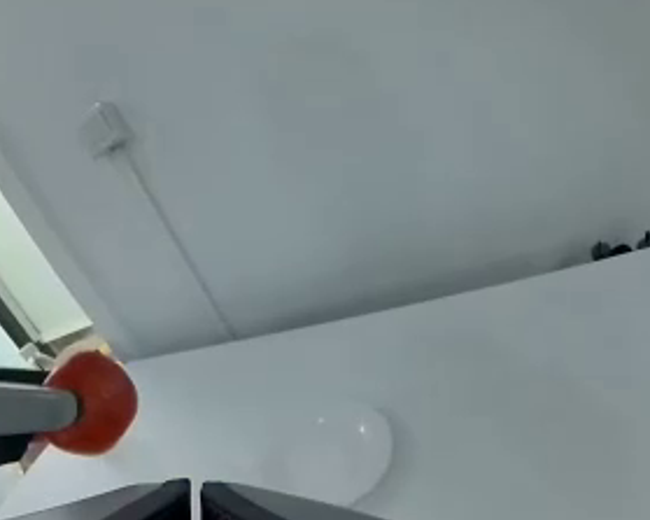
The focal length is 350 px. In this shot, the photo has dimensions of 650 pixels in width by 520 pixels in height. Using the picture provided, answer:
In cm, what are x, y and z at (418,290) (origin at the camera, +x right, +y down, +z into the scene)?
(17.4, 5.4, 68.4)

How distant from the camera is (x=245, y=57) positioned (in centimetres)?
53.1

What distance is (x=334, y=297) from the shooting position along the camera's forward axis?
70.0cm

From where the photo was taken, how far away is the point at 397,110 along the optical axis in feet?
1.849

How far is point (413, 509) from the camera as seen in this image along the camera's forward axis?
0.933 feet

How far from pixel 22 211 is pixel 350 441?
33.24 inches

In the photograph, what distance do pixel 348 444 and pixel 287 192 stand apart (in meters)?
0.416

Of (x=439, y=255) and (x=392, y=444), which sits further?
(x=439, y=255)

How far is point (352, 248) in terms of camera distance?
2.158ft

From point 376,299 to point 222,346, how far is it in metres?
0.316

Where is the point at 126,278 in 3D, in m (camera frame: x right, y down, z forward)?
(-0.438, 0.034, 0.705)

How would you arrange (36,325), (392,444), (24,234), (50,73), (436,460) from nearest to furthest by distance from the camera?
(436,460) → (392,444) → (50,73) → (24,234) → (36,325)

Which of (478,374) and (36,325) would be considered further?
(36,325)

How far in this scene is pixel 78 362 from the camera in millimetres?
194

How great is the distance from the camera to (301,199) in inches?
24.62

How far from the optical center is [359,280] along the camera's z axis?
682mm

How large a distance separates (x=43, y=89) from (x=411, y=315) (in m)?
0.796

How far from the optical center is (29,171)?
59.6 cm

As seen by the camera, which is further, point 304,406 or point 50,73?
point 50,73

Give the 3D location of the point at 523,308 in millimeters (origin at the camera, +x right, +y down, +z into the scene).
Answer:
(260, 56, 466)

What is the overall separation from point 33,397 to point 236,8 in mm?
597

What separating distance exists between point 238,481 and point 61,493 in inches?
14.21

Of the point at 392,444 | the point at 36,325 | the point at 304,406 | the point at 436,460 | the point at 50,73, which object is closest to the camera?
the point at 436,460
